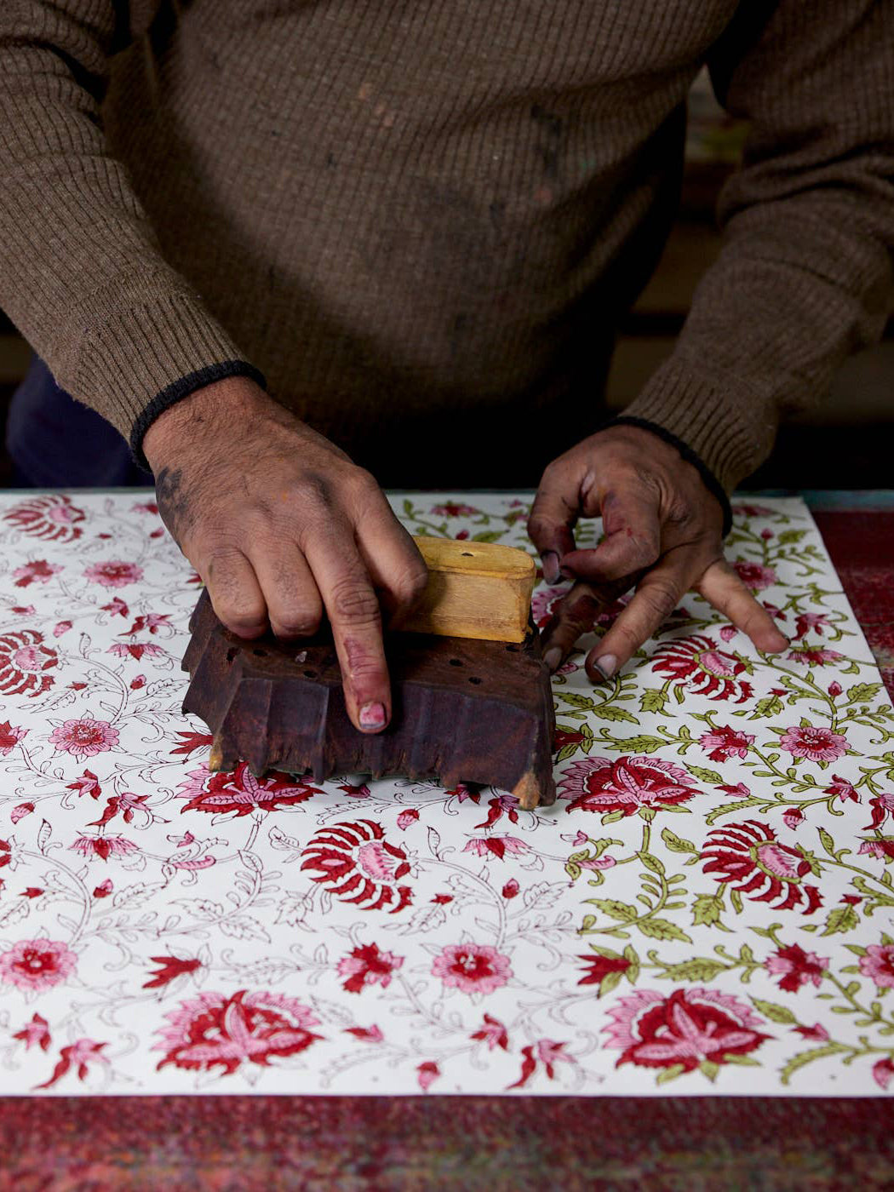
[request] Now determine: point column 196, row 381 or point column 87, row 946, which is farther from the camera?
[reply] Point column 196, row 381 is farther.
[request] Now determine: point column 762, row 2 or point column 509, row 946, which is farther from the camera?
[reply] Point column 762, row 2 is farther.
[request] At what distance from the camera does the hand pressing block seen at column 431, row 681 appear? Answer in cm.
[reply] 68.6 cm from the camera.
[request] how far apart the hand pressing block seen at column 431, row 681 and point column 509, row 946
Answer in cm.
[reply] It comes to 12.2 cm.
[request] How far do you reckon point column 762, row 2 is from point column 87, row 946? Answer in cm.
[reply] Approximately 66.8 cm.
